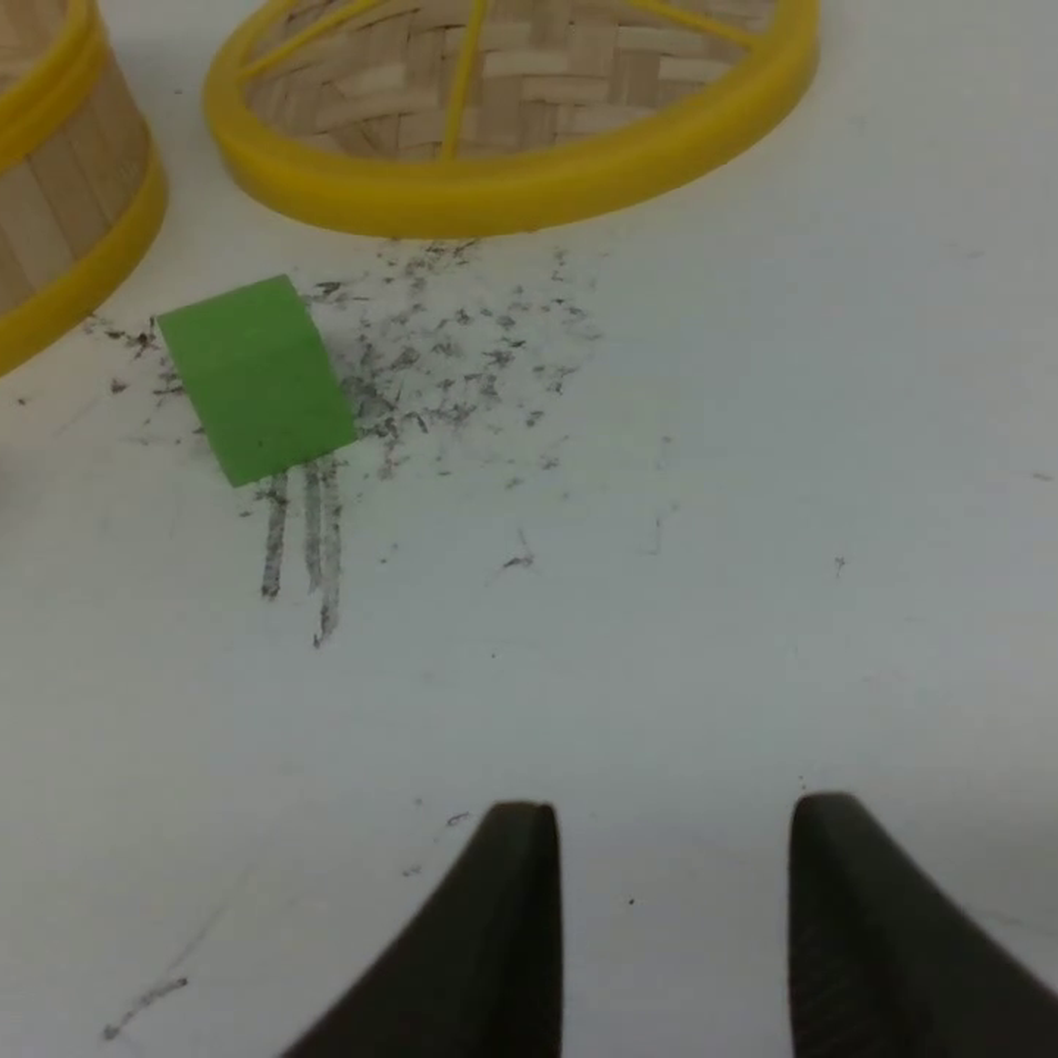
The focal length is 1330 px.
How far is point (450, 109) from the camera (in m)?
0.422
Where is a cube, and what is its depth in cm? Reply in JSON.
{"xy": [257, 379], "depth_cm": 32.5}
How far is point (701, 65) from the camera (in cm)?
43.0
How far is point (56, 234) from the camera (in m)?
0.393
